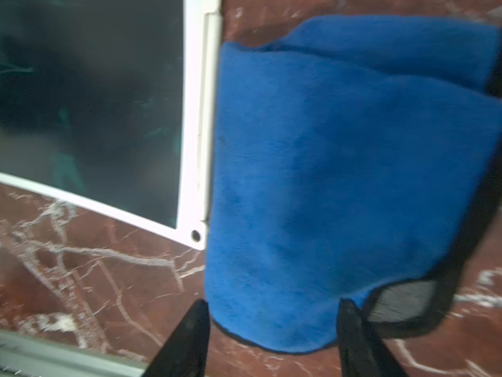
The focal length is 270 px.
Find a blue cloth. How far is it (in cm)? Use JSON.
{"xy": [361, 125], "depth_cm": 11.5}
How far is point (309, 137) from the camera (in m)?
0.119
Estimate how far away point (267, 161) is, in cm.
13.0
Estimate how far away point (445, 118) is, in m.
0.105
